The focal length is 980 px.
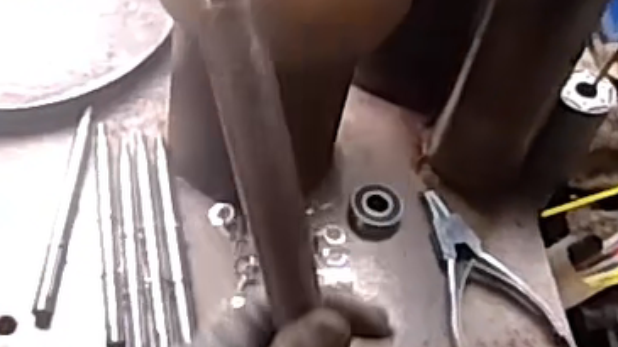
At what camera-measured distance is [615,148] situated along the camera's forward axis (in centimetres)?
81.4

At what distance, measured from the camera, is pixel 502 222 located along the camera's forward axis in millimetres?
675

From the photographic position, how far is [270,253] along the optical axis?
363 millimetres

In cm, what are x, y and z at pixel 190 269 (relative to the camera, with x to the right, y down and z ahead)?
(-7.2, 5.9, 59.4)

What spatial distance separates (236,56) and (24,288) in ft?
1.076

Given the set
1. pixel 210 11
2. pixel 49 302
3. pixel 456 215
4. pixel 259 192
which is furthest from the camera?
pixel 456 215

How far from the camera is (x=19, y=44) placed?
0.675 metres

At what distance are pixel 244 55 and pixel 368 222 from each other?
0.341 m

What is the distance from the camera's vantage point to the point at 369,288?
0.623 meters

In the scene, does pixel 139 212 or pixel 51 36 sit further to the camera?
pixel 51 36

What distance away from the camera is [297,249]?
1.195 ft

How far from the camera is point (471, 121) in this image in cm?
63.6

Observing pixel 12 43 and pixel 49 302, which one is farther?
pixel 12 43

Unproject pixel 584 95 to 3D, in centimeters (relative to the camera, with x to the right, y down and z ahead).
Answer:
(17.0, -4.8, 64.4)

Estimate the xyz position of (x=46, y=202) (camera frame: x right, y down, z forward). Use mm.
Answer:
(-169, 18, 618)

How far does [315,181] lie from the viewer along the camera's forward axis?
0.658 metres

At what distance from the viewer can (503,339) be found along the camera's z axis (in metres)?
0.616

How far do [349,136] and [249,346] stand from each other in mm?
330

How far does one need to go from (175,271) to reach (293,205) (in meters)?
0.256

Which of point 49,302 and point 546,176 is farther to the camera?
point 546,176

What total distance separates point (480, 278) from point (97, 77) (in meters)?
0.285

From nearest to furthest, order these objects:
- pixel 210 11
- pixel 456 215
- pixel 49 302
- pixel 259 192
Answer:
pixel 210 11 → pixel 259 192 → pixel 49 302 → pixel 456 215

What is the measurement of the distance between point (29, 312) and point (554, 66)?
0.344 metres
